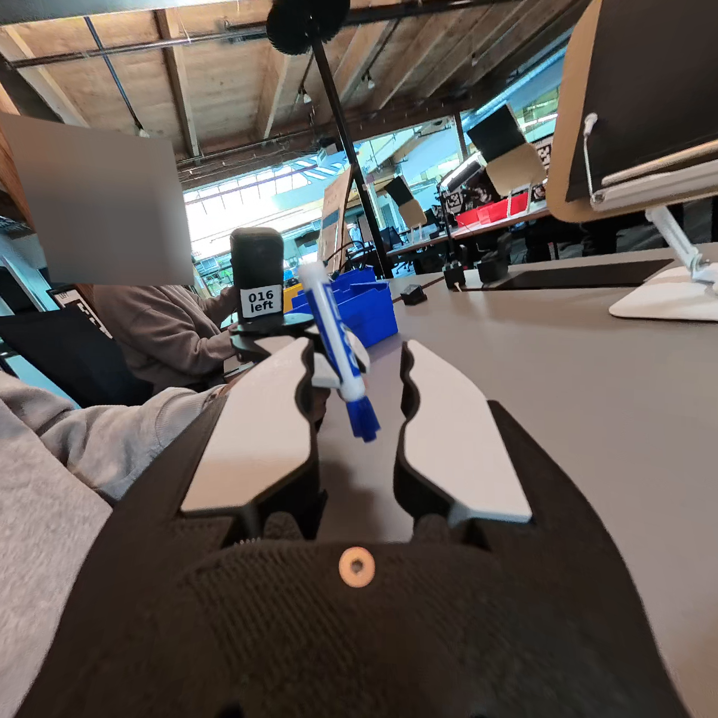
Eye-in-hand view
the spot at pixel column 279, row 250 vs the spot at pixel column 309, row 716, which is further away The spot at pixel column 279, row 250
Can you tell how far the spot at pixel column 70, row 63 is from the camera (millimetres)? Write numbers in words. Two thousand eight hundred ninety-three millimetres
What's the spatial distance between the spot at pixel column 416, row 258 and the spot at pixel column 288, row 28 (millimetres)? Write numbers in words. One thousand eight hundred seventy-eight millimetres
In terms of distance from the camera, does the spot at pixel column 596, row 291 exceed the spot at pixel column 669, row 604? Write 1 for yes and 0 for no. 1
